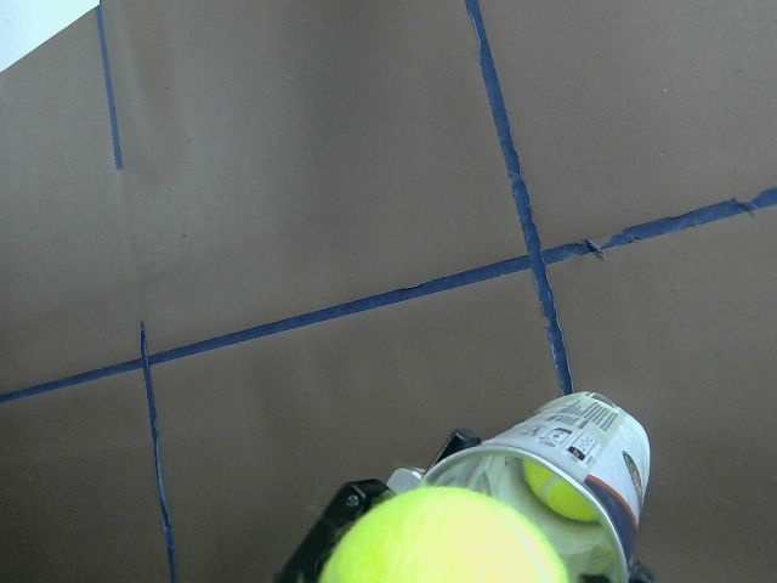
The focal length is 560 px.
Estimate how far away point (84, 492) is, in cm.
59.8
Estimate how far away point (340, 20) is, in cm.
47.8
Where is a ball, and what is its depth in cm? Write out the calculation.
Pixel: (432, 533)
Edges: (344, 534), (542, 534)
Apparent size = 542 - 344 = 198 px
True size: about 5.3 cm
Distance from the camera = focal length * true size / apparent size = 560 * 5.3 / 198 = 15.0 cm
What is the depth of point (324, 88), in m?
0.482
